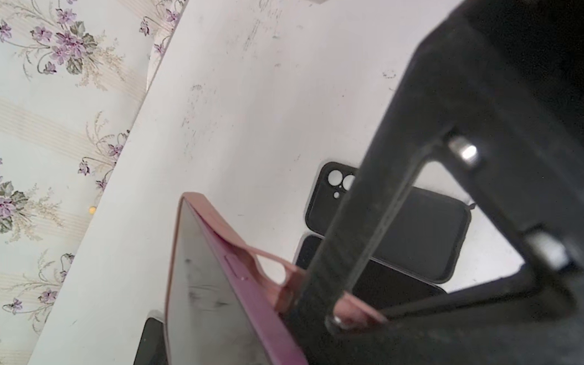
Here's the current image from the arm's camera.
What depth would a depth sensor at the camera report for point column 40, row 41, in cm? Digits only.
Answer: 48.0
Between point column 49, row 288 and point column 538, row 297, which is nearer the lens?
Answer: point column 538, row 297
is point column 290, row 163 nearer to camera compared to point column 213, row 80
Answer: yes
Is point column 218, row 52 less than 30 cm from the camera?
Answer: no
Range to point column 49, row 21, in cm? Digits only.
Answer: 48.3
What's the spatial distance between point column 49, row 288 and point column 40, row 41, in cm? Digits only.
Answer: 35.1
